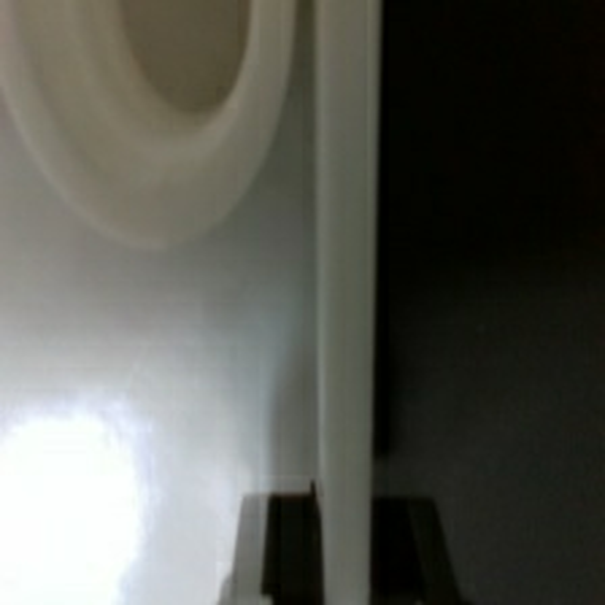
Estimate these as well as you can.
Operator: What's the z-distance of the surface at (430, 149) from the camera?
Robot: The surface at (430, 149) sits about 0.092 m away.
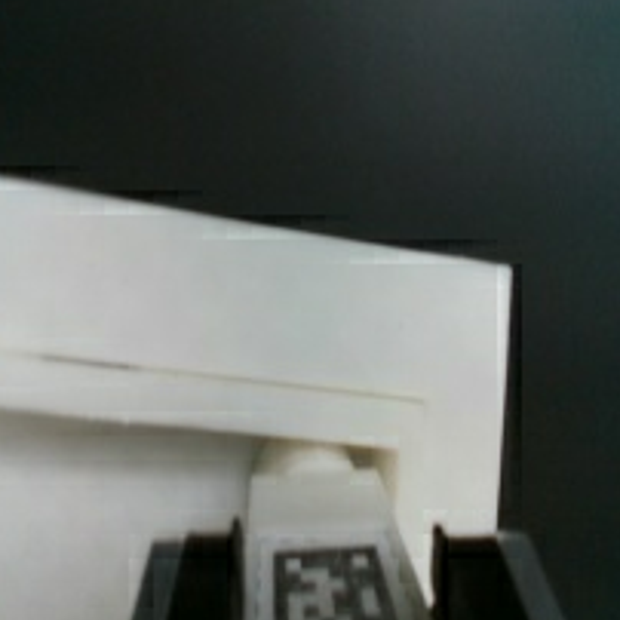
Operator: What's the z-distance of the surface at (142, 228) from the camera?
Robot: The surface at (142, 228) sits about 0.106 m away.
